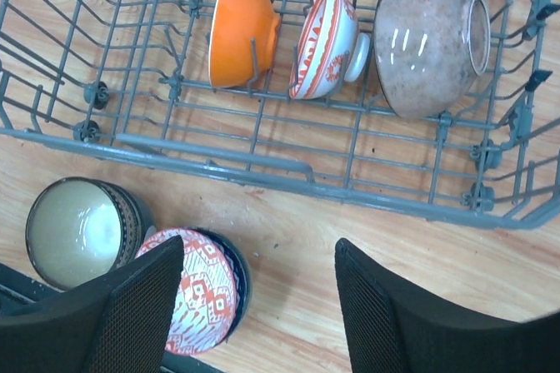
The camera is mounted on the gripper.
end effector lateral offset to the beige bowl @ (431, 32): right: 13.0 cm
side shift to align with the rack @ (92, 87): left: 21.4 cm
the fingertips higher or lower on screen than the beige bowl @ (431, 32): lower
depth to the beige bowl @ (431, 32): 28.1 cm
